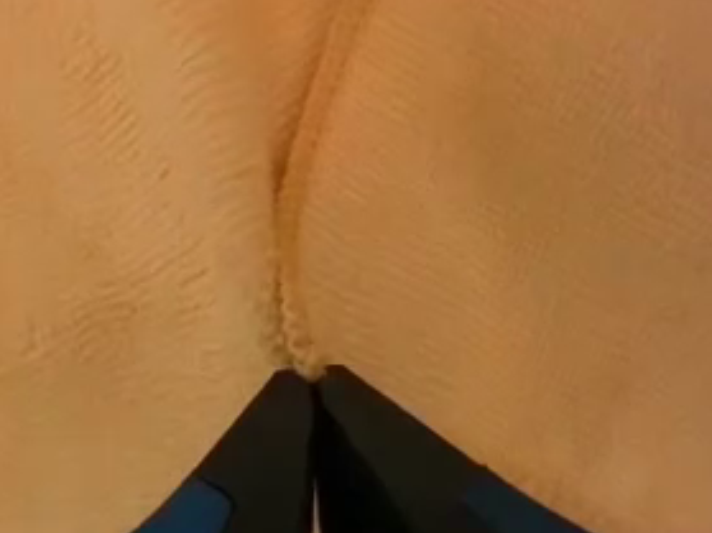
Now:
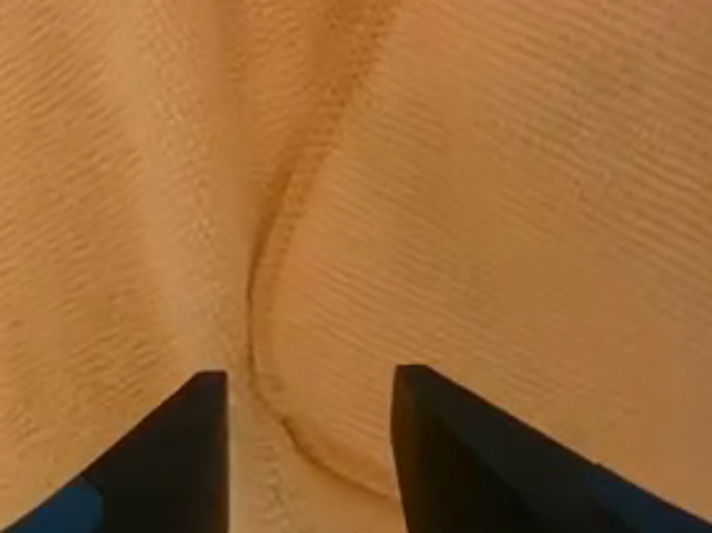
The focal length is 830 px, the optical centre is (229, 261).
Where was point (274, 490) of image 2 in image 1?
hidden
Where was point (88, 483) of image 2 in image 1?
on the gripper
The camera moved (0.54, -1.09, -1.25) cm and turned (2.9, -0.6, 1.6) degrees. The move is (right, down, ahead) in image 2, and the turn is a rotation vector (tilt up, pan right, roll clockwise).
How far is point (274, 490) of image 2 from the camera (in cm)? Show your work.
Same point in image 1: hidden, so can't triangulate
Depth ≈ 15.8 cm
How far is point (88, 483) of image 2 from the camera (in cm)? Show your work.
Same point in image 1: it moves with the camera, so can't triangulate
Depth ≈ 7.3 cm
